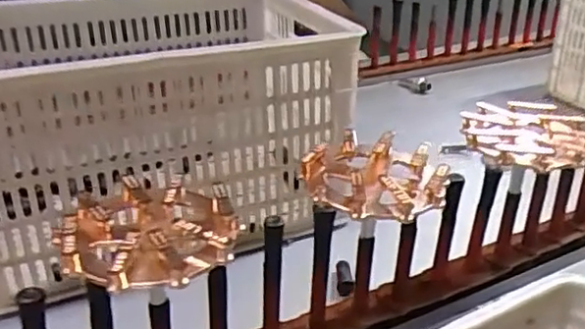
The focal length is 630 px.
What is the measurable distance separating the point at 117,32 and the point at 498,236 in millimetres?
542

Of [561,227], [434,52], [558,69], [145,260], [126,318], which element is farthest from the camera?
[434,52]

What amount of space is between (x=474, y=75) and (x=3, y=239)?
3.305ft

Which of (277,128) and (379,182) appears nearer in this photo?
(379,182)

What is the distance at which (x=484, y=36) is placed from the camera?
1477 millimetres

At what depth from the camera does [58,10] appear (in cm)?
79.1

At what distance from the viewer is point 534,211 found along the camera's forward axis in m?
0.744

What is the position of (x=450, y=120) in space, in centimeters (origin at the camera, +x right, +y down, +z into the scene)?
(31.5, -8.8, 124.0)

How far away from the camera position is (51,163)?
25.03 inches

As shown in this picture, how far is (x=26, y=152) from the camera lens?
0.613 meters

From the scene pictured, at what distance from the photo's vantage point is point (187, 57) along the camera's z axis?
632 mm

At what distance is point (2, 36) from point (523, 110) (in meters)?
0.613

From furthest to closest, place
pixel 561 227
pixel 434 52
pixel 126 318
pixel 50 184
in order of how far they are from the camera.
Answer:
1. pixel 434 52
2. pixel 561 227
3. pixel 126 318
4. pixel 50 184

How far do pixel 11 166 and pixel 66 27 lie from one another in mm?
257

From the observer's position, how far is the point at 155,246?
0.468 m

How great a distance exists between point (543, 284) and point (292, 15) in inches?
18.78

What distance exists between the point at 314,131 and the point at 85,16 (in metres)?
0.318

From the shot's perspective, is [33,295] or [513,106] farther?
[513,106]

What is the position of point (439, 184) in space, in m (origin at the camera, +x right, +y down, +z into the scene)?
(0.133, 0.018, 0.562)

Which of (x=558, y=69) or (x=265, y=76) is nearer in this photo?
(x=265, y=76)

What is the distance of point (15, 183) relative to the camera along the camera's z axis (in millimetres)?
616

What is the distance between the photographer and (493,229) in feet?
2.414

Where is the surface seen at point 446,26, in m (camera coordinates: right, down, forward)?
(0.346, -0.311, 1.401)
